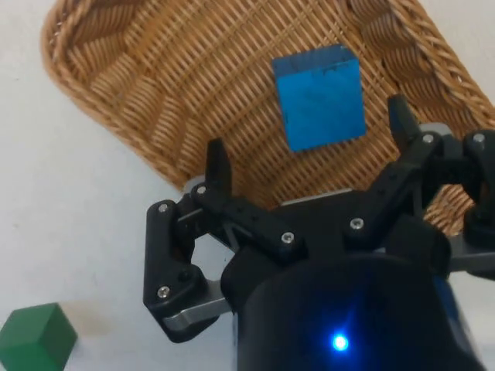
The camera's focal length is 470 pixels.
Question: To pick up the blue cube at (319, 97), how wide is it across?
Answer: about 1.9 inches

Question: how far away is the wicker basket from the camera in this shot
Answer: about 12.3 inches

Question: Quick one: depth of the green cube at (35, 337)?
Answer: about 16.9 inches

